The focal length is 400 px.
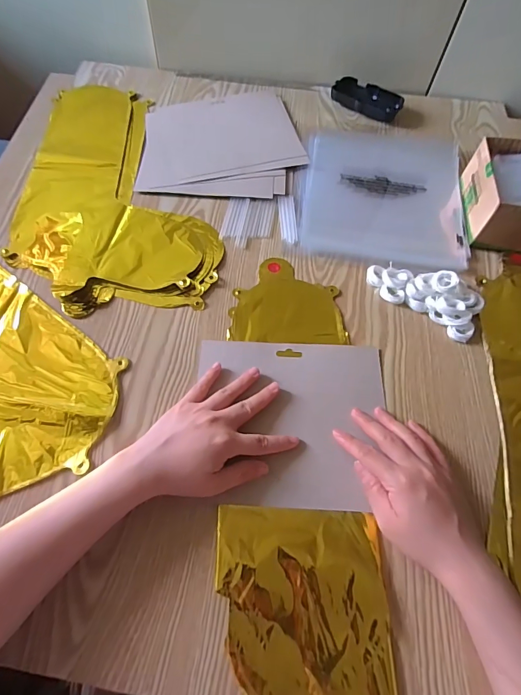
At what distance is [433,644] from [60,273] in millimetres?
509

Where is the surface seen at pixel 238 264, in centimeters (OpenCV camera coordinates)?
(-2.9, -10.5, 48.9)

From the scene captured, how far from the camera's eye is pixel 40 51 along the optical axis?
30.40 inches

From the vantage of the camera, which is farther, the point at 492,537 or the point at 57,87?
the point at 57,87

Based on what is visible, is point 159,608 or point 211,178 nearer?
point 159,608

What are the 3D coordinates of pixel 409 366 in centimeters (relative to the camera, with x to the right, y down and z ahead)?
(15.8, 1.8, 44.1)

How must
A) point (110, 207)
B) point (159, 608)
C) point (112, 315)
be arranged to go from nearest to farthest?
point (159, 608) < point (112, 315) < point (110, 207)

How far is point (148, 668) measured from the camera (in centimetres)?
31.7

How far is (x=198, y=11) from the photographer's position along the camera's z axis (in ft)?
1.923

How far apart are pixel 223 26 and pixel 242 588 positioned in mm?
762

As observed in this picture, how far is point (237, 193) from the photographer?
21.17 inches

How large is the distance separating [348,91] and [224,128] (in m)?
0.212

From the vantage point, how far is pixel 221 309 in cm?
45.9

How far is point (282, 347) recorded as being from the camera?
440 millimetres

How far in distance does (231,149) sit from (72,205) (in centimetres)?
24.8

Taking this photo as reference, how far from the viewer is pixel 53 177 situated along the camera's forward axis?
544 millimetres

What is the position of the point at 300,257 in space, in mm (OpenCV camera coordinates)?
(49, -114, 498)

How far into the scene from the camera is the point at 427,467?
1.189 ft

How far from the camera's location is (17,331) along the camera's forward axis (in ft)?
1.416

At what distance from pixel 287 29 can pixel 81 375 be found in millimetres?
624

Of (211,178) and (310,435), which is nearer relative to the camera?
(310,435)

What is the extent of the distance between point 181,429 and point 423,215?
0.422 meters

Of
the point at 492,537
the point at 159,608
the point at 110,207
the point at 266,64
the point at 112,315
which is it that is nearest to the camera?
the point at 159,608
